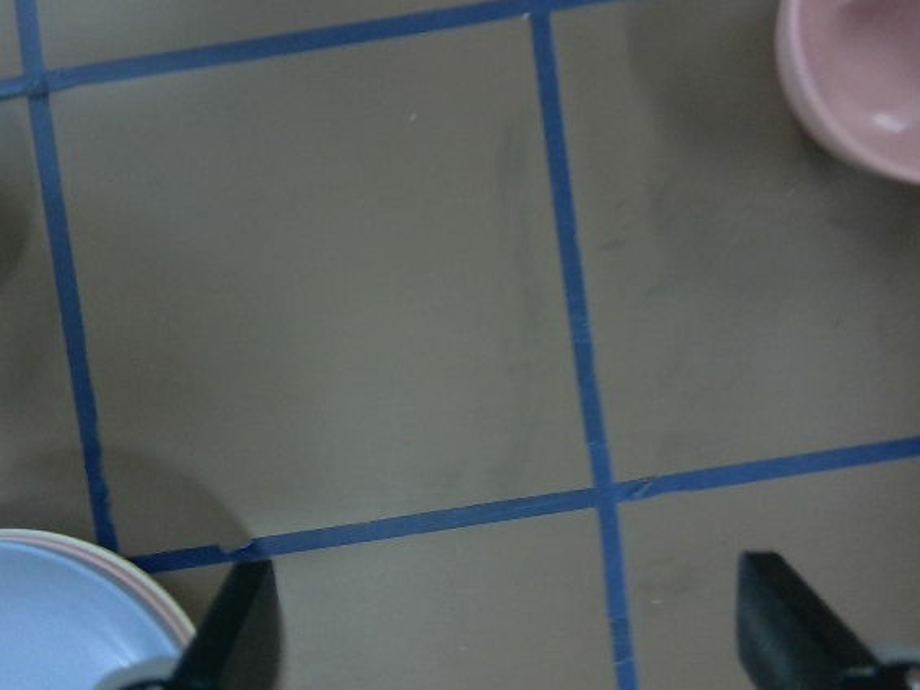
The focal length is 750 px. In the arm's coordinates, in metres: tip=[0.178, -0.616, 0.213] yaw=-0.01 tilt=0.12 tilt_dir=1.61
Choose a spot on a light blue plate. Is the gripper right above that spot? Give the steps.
Light blue plate: at (17, 615)
Going straight down, the gripper lands at: (475, 428)
Gap right in the image ~ -0.224 m
Gap up in the image ~ -0.086 m
Image right, in the arm's axes = (cos(yaw), sin(yaw)) = (cos(-0.01), sin(-0.01)) = (1.000, -0.010)
Image up, in the arm's axes = (-sin(yaw), cos(yaw)) = (0.010, 1.000)
Move = gap right * image right + gap up * image up = -0.224 * (1.000, -0.010) + (-0.086) * (0.010, 1.000) = (-0.225, -0.084) m
Target = tip + move = (0.178, -0.616) + (-0.225, -0.084) = (-0.047, -0.700) m
Length of the move = sqrt((-0.225)**2 + (-0.084)**2) = 0.240 m
Lined up (within 0.02 m)? 0.240 >= 0.02, so no
